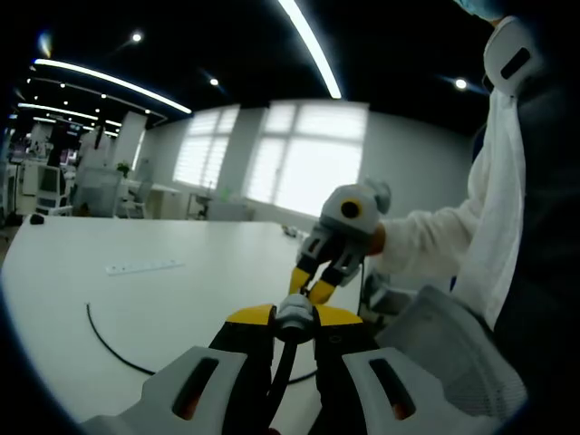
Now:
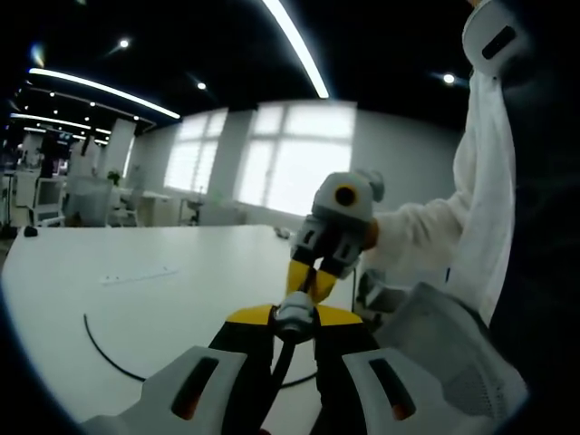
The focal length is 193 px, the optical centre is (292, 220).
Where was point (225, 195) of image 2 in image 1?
[234, 191]
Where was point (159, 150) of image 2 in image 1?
[169, 144]
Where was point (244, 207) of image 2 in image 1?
[252, 203]
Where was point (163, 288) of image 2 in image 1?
[168, 280]
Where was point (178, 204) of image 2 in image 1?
[186, 198]
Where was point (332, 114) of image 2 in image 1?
[343, 115]
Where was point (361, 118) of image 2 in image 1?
[372, 119]
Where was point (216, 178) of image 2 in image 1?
[225, 174]
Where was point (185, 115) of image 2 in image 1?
[196, 110]
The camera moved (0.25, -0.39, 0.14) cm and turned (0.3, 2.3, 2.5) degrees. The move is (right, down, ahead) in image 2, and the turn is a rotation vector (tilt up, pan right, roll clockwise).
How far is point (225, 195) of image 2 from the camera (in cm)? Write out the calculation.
Same point in image 1: (234, 191)
Lens distortion: small
Without the rotation = (234, 191) rotated by (-0.3, -2.3, -2.5) degrees = (224, 194)
Shift in x = 224 - 225 = -1 px, too small to triangulate
Estimated depth ≈ 305.5 cm
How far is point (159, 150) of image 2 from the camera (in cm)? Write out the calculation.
Same point in image 1: (169, 144)
Lens distortion: too large to triangulate
Estimated depth ≈ 379.3 cm
